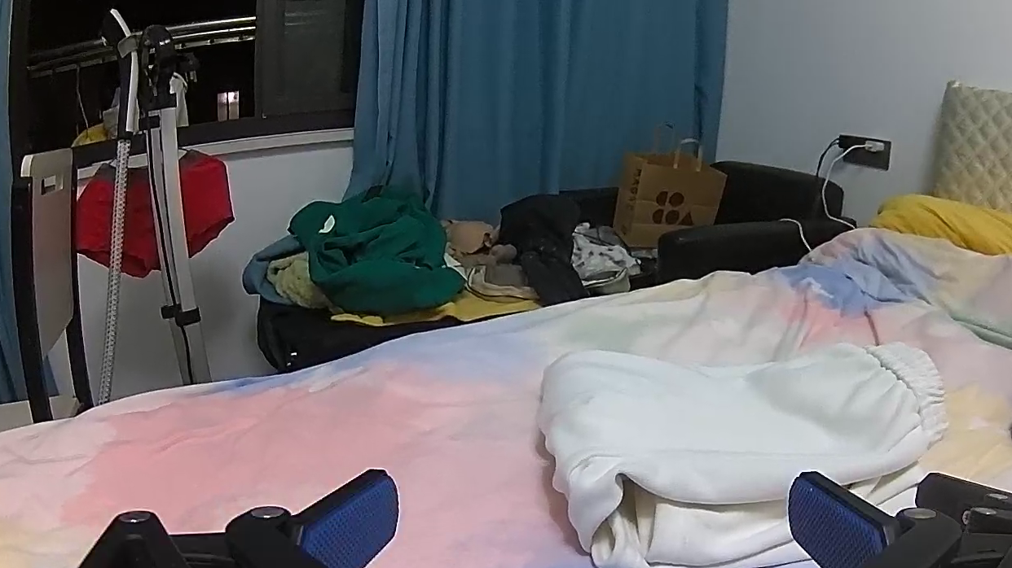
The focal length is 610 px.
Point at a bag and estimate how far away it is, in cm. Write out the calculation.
Pixel: (668, 191)
Edges: (619, 186), (719, 202)
Size in pixels = sqrt((719 - 619)**2 + (202 - 186)**2) = 101 px
Real size ~ 33.5 cm
Depth = focal length * real size / size in pixels = 610 * 33.5 / 101 = 202.3 cm
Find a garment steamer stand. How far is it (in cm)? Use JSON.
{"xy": [151, 70], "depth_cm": 84.0}
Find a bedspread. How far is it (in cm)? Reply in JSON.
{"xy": [482, 559], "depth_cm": 41.6}
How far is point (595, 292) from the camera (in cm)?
153.1
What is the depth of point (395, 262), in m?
1.332
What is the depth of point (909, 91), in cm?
149.8
